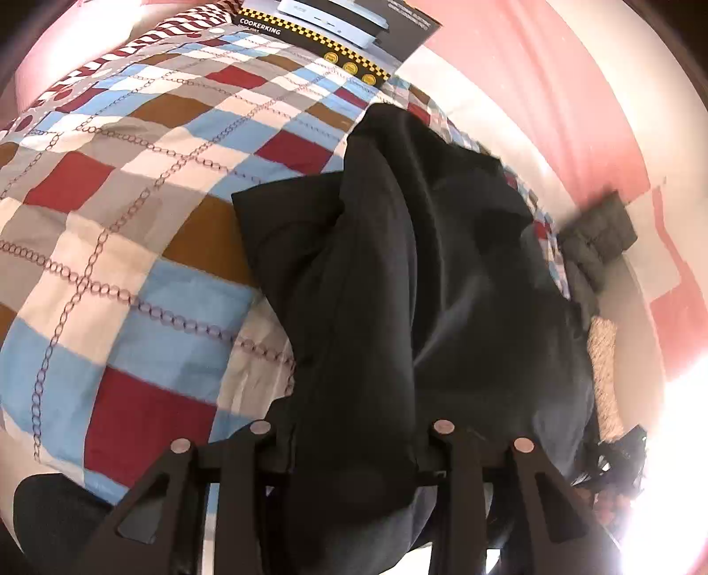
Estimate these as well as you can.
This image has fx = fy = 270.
- Does the checked bedspread seen at <133, 230> lie farther from the camera than the point at <495, 101>? True or false?
- false
- Let me know the depth of the point at <221, 91>. Reply in plain English.
- Its depth is about 9.3 in.
- Depth to the point at <511, 172>, please. Reply in plain English.
- Around 31.5 in.
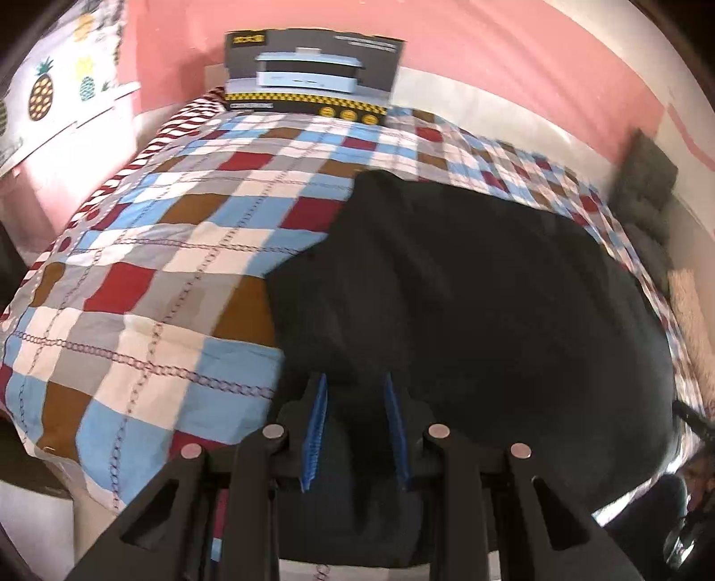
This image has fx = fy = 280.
- Does the point at <463, 357> lie farther from the camera than the point at <202, 307>? True or false?
- false
- Let me know the depth of the point at <364, 106>. Reply in plain English.
- Its depth is about 20.8 in.
- Depth to the point at <344, 345>, please. Reply in plain English.
- Around 6.1 in.
